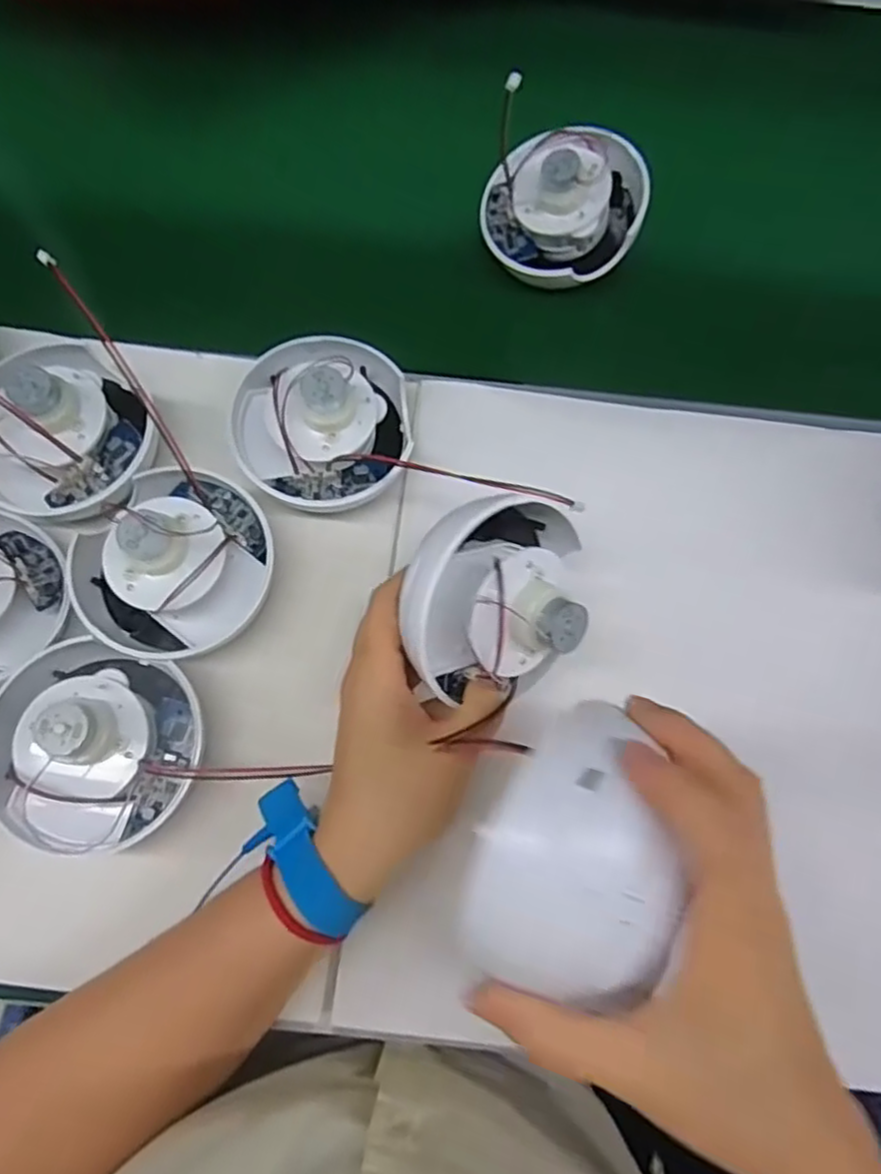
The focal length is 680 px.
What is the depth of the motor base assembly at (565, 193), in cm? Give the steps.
Opposite edges: (522, 74), (522, 282)
True size ≈ 13.8 cm
Apparent size = 282 − 74 = 208 px
Distance from the camera = focal length × true size ÷ apparent size = 680 × 13.8 ÷ 208 = 45.1 cm
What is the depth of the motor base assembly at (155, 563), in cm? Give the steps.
Opposite edges: (67, 563), (273, 563)
True size ≈ 11.1 cm
Apparent size = 273 − 67 = 206 px
Distance from the camera = focal length × true size ÷ apparent size = 680 × 11.1 ÷ 206 = 36.6 cm
